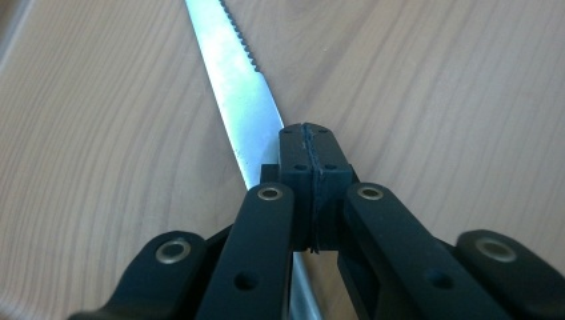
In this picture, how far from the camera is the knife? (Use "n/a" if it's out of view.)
Approx. 0.114 meters

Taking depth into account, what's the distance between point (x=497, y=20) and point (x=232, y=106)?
Approx. 0.105 meters

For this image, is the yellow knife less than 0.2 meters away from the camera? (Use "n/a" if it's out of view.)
n/a

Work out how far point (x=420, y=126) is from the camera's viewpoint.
Approx. 0.108 meters

